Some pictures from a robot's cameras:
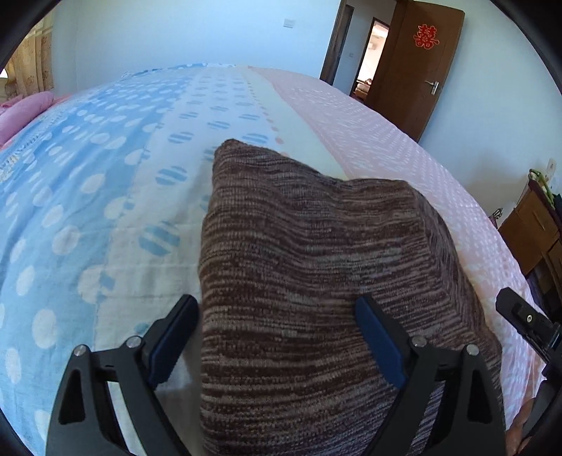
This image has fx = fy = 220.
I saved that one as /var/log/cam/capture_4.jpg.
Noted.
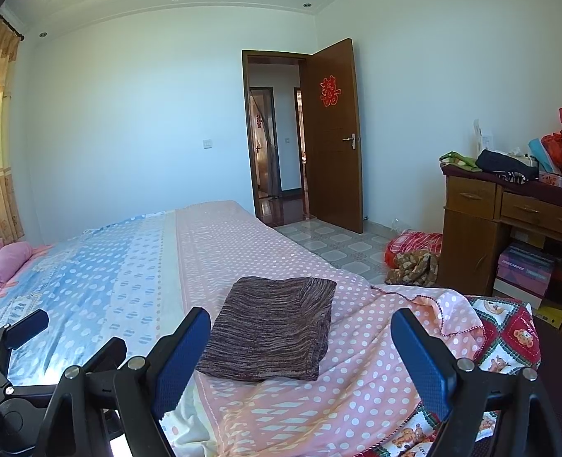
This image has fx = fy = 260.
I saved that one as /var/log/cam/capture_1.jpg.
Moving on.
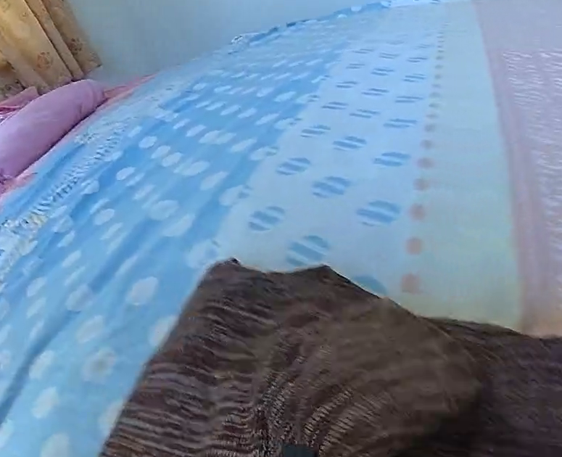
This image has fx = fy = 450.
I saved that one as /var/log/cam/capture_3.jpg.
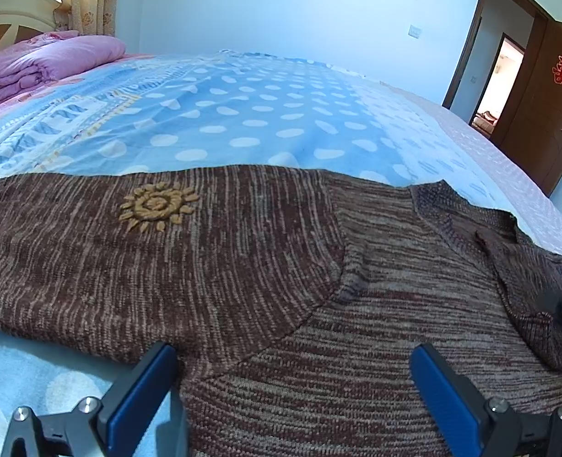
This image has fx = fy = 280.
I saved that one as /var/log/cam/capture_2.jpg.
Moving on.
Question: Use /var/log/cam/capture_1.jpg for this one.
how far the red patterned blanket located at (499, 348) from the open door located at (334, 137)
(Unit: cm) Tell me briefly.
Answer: Best guess: 254.9 cm.

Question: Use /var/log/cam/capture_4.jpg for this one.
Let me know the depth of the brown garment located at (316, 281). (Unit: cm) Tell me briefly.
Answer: That's 11.1 cm.

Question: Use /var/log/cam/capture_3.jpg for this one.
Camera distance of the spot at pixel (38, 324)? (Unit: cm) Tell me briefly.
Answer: Roughly 37.6 cm from the viewpoint.

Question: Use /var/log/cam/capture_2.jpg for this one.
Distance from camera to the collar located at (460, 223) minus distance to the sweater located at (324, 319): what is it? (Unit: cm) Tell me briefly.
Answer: Just about 9.0 cm.

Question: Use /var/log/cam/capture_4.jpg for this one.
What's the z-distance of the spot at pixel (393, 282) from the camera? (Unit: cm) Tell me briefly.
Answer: About 12.1 cm from the camera.

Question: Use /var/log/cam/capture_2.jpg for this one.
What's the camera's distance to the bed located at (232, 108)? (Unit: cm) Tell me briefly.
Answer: I'd estimate 35.3 cm.

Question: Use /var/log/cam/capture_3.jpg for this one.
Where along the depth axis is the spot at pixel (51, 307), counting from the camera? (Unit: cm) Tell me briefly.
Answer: Roughly 38.9 cm from the viewpoint.

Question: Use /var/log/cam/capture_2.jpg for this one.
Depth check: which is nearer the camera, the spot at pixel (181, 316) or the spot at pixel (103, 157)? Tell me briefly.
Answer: The nearer one is the spot at pixel (181, 316).

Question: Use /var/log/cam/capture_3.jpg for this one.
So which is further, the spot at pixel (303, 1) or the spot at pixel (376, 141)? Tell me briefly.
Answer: The spot at pixel (303, 1), it's more distant.

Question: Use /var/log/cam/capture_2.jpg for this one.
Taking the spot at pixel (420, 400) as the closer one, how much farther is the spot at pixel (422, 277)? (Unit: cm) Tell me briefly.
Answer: About 5.5 cm further away.

